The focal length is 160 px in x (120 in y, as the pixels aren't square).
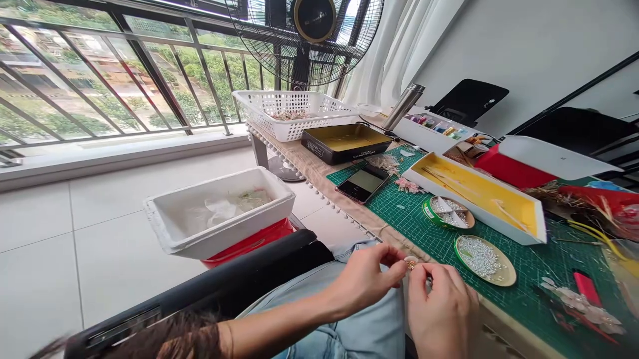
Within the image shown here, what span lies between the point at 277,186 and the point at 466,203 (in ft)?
1.63

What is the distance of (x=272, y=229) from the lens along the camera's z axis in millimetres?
551

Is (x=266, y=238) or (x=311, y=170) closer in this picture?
(x=311, y=170)

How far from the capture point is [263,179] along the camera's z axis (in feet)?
1.72

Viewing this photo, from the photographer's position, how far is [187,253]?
1.272 feet

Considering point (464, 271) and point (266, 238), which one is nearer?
point (464, 271)

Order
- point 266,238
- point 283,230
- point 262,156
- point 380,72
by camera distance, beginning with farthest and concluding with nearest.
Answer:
point 380,72 → point 262,156 → point 283,230 → point 266,238

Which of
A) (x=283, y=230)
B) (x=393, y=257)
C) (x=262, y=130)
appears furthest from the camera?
(x=283, y=230)

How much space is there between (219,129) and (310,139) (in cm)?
133.7

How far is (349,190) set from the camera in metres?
0.36

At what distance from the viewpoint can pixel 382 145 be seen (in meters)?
0.51

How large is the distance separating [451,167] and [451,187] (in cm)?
13.2

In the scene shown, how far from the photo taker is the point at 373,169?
0.44 meters

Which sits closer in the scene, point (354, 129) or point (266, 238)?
point (266, 238)

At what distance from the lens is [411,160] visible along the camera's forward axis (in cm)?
53.7

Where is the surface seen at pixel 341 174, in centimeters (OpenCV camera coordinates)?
(4.3, -2.0, 40.5)

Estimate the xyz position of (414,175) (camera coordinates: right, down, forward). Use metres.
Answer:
(0.239, -0.018, 0.422)

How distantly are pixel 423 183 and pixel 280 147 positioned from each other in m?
0.42

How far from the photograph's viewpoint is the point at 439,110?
175.7 cm

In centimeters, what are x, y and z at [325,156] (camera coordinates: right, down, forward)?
(0.2, -8.1, 40.4)

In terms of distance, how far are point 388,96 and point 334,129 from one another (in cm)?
171.3

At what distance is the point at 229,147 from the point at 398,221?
1.69 metres

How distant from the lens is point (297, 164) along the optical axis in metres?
0.44
